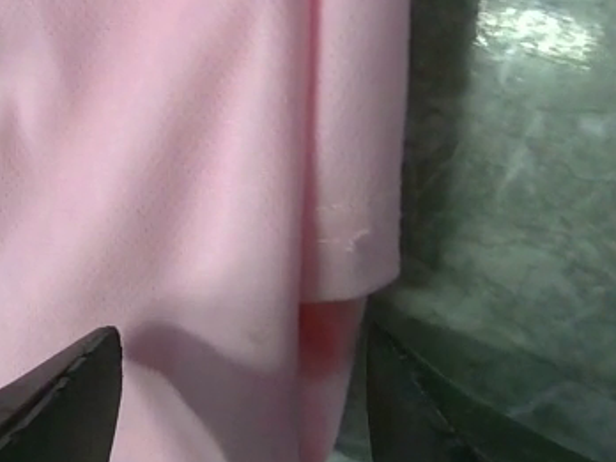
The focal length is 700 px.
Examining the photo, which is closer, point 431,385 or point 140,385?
point 431,385

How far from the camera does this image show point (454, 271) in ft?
0.48

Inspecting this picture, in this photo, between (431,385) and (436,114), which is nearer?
(431,385)

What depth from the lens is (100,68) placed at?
146 mm

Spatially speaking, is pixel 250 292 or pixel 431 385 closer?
pixel 431 385

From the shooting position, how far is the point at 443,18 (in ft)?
0.45

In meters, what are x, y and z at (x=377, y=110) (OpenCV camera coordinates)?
(0.012, -0.021, 0.124)

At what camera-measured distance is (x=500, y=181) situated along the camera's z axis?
0.14m

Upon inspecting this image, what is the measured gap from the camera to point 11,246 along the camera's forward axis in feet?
0.53

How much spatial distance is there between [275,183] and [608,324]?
2.64 inches

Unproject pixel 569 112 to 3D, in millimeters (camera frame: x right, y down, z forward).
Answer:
(47, -21, 129)

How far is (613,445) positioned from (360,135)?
77 mm

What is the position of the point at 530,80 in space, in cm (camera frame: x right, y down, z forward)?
(4.1, -2.8, 13.2)

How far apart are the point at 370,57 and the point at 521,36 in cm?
3.1

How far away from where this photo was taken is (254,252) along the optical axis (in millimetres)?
128

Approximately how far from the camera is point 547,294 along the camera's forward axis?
0.14 metres

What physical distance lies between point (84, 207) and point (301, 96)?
0.06 metres

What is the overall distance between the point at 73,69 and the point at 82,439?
0.08 metres

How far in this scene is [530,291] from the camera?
0.14 metres

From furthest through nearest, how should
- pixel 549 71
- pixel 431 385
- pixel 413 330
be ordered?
pixel 413 330, pixel 549 71, pixel 431 385

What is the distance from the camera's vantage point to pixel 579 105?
12.8 centimetres

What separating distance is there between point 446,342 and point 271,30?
2.89 inches

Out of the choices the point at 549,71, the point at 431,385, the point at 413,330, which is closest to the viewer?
the point at 431,385
